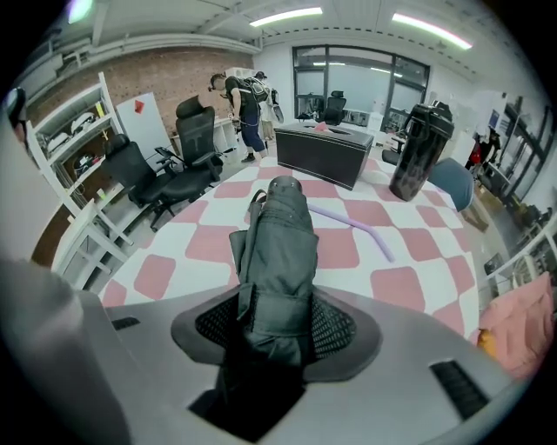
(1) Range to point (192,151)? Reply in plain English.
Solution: The range from the camera to point (192,151) is 1.25 m.
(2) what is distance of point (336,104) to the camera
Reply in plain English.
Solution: The distance from the camera to point (336,104) is 2.37 m.
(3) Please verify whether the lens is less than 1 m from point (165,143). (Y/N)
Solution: N
